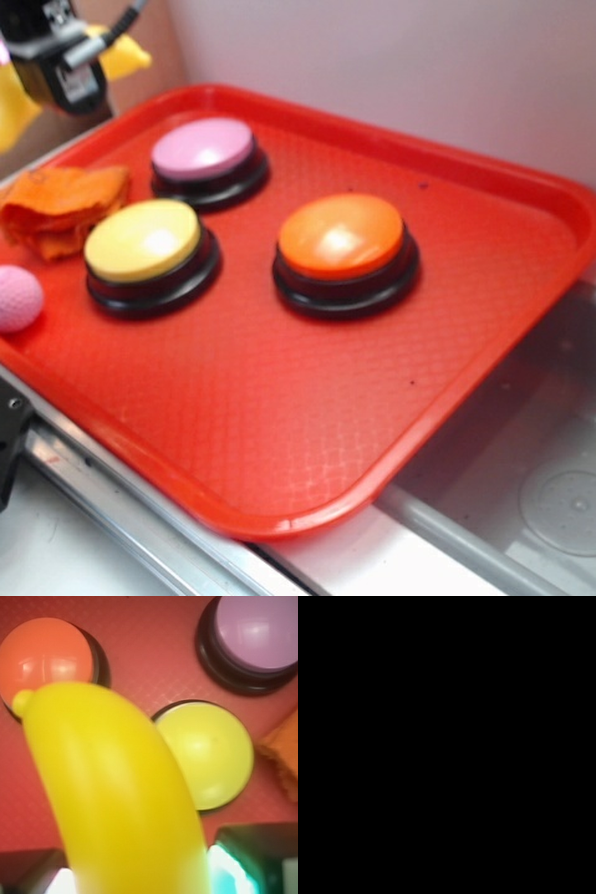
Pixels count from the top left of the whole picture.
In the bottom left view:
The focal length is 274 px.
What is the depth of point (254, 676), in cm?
18.8
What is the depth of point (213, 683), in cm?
21.0
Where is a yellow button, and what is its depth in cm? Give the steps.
Location: (209, 754)
Edges: (188, 701), (235, 797)
Size in pixels = √((235 - 188)² + (797 - 701)²) = 107 px
Physical size ≈ 7.2 cm
Distance = focal length × physical size / size in pixels = 274 × 7.2 / 107 = 18.4 cm
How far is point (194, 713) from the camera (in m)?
0.181
